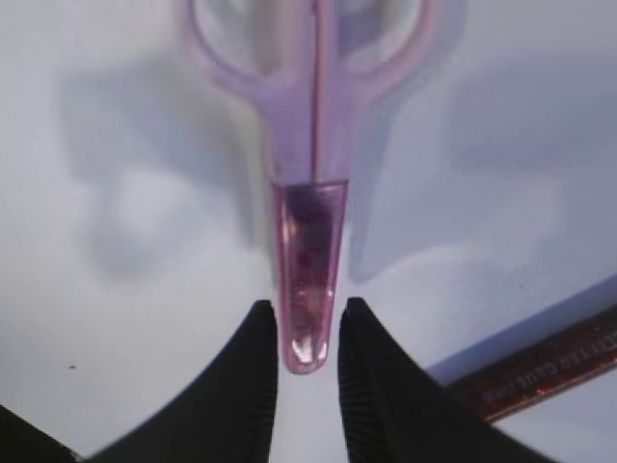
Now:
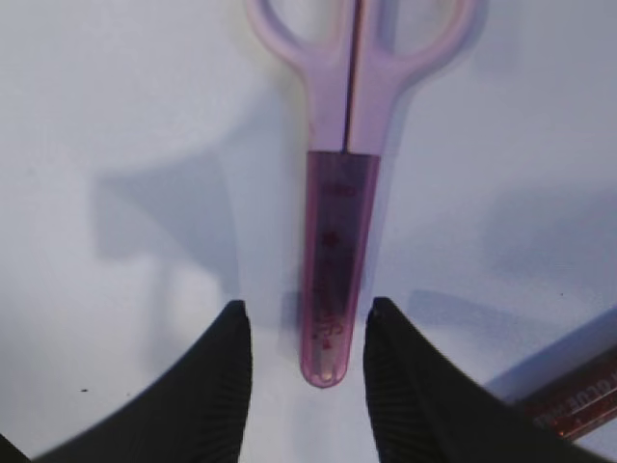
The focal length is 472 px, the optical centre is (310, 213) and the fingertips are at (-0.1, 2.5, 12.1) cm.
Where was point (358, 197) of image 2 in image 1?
[328, 220]
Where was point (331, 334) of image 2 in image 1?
[309, 326]
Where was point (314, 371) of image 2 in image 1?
[294, 359]
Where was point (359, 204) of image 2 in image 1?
[330, 224]
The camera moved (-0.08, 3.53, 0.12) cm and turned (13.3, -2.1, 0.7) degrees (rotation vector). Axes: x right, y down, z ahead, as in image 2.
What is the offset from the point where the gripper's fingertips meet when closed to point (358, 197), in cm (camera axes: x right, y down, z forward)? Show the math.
Match in image 1: (328, 220)
Lens distortion: small
Corrected for the turn = (328, 220) rotated by (-13.3, 2.1, -0.7) degrees = (347, 332)
Parallax in y = 332 − 197 = 135 px
Pixels from centre = 332 − 213 = 119 px
Depth = (focal length × move down − pixels from centre × move ahead) ÷ parallax = (472 × 3.53 − 119 × 0.12) ÷ 135 = (1666.16 − 14.28) ÷ 135 = 1651.88 ÷ 135 = 12.2 cm
Right of the camera = (x − centre x) × depth ÷ focal length = (358 − 310) × 12.2 ÷ 472 = 1.2 cm
Down from the camera = (y − centre y) × depth ÷ focal length = (197 − 213) × 12.2 ÷ 472 = -0.4 cm
From the fingertips = (right, down, depth) − fingertips = (1.2, -0.4, 12.2) − (-0.1, 2.5, 12.1) = (1.3, -2.9, 0.1) cm
Would the fingertips close on that exact spot? no
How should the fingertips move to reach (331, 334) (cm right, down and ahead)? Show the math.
Match in image 1: (309, 326)
Lens distortion: small
Corrected for the turn = (309, 326) rotated by (-13.3, 2.1, -0.7) degrees = (329, 451)
Parallax in y = 451 − 334 = 117 px
Pixels from centre = 451 − 213 = 238 px
Depth = (focal length × move down − pixels from centre × move ahead) ÷ parallax = (472 × 3.53 − 238 × 0.12) ÷ 117 = (1666.16 − 28.56) ÷ 117 = 1637.6 ÷ 117 = 14.0 cm
Right of the camera = (x − centre x) × depth ÷ focal length = (331 − 310) × 14.0 ÷ 472 = 0.6 cm
Down from the camera = (y − centre y) × depth ÷ focal length = (334 − 213) × 14.0 ÷ 472 = 3.6 cm
From the fingertips = (right, down, depth) − fingertips = (0.6, 3.6, 14.0) − (-0.1, 2.5, 12.1) = (0.7, 1.1, 1.9) cm
Would the fingertips close on that exact spot? maybe
